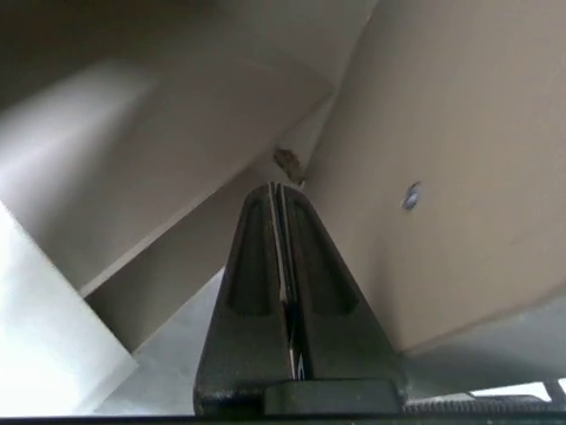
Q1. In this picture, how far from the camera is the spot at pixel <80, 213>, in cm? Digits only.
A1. 36.4

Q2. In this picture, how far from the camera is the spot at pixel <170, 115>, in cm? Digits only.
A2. 44.7

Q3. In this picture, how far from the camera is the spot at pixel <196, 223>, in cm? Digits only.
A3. 71.2

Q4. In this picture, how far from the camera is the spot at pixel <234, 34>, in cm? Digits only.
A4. 53.0

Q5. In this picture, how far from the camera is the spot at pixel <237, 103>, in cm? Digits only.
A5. 47.3

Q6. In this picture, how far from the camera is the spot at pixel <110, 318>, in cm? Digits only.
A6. 58.7

